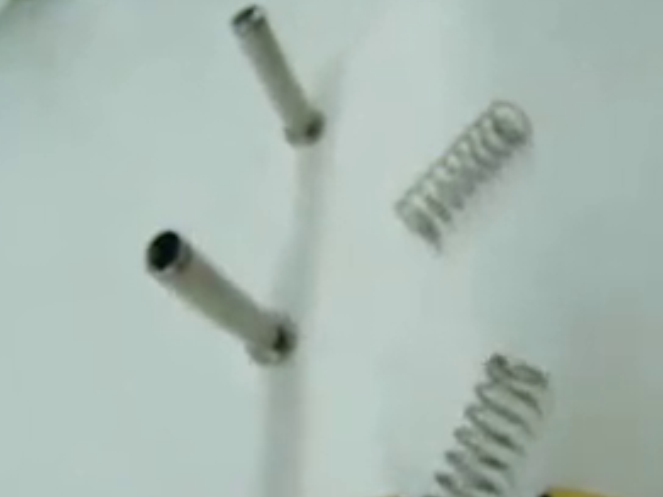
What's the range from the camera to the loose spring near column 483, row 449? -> approximately 122 millimetres
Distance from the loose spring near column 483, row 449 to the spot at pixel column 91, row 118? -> approximately 269 millimetres
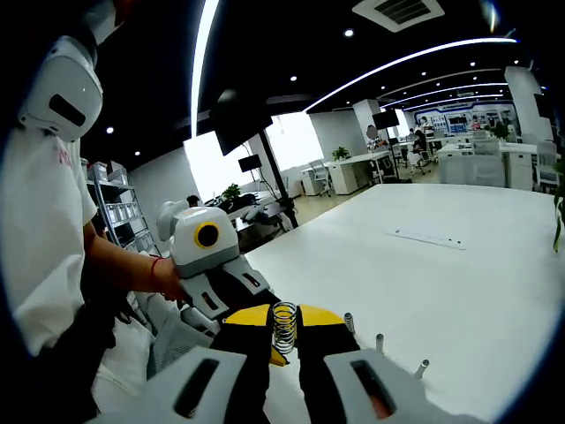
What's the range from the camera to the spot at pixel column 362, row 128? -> approximately 5304 millimetres
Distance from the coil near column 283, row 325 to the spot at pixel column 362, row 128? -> approximately 6557 millimetres
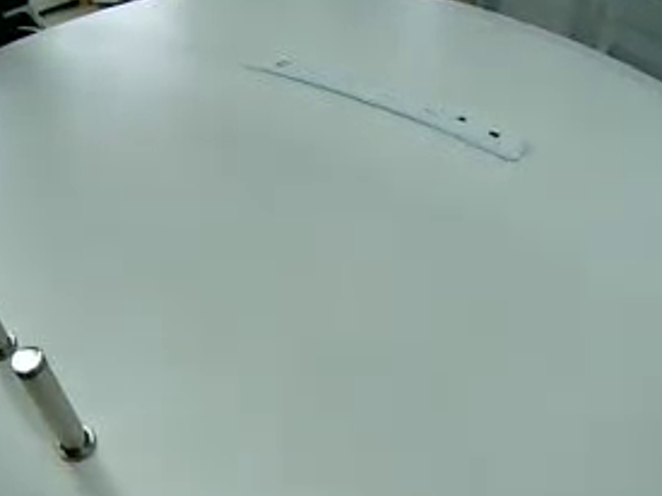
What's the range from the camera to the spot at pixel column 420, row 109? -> approximately 450 millimetres
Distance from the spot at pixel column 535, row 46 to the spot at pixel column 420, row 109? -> approximately 419 millimetres
